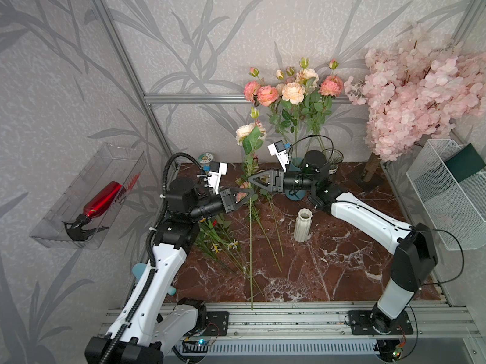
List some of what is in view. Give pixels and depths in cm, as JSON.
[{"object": "small white yellow flowers", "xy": [214, 248], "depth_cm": 85.3}]
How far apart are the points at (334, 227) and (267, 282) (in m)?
0.37
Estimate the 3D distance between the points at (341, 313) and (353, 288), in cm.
10.1
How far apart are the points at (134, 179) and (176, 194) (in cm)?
34.5
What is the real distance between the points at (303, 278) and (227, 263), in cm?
30.0
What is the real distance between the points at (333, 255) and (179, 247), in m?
0.63
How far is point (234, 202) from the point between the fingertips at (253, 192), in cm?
6.6
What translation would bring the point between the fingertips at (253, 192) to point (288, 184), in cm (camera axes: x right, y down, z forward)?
10.1, -2.5, -0.5
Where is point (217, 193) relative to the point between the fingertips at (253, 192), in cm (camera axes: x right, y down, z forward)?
-9.3, -0.1, -5.3
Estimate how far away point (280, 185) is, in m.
0.62
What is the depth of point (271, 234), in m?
0.97
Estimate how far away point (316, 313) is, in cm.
78.2
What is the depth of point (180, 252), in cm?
48.8
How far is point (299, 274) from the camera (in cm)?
86.0
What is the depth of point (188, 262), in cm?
88.8
